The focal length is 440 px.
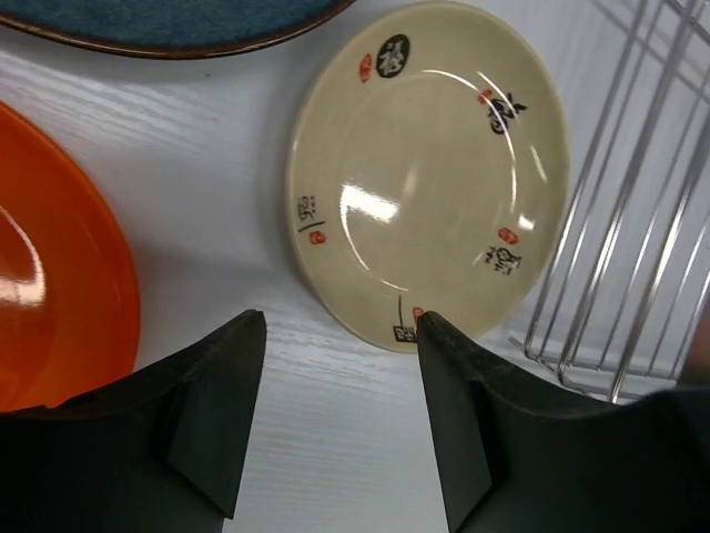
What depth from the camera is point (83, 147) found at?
0.140 m

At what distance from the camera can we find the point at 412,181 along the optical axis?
0.655ft

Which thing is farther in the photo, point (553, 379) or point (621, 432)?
point (553, 379)

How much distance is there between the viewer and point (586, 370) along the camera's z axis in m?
0.300

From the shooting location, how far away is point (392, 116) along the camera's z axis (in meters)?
0.188

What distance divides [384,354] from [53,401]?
0.446ft

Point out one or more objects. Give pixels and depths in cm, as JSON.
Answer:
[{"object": "orange plate", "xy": [54, 278], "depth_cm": 14.0}, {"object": "beige plate", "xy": [426, 168], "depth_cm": 20.2}]

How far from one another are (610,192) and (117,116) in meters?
0.267

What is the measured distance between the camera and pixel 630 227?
0.284m

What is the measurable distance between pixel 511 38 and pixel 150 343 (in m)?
0.197

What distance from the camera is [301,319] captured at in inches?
7.48

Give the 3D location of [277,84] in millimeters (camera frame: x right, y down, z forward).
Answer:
(-30, -71, 164)

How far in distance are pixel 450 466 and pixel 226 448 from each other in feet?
0.179

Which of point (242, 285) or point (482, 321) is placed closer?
point (242, 285)

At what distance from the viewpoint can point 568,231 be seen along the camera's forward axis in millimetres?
255

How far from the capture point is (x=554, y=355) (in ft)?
0.914

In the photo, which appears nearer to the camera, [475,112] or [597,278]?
[475,112]

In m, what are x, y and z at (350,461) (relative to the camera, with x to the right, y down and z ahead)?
(-0.004, 0.096, 0.220)
